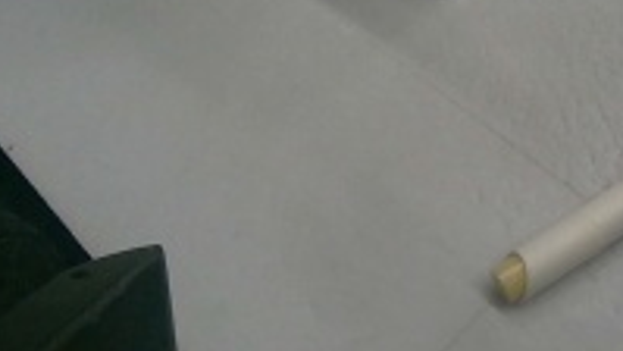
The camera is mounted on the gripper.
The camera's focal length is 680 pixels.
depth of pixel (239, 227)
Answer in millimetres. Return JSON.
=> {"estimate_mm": 209}
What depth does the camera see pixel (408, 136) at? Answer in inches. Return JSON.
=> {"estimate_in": 8.2}
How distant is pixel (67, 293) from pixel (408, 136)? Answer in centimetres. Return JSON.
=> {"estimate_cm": 14.1}
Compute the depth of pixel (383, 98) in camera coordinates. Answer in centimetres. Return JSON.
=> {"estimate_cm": 21.7}
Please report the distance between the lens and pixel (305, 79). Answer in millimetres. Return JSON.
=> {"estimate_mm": 230}
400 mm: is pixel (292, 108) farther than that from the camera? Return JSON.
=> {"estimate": false}
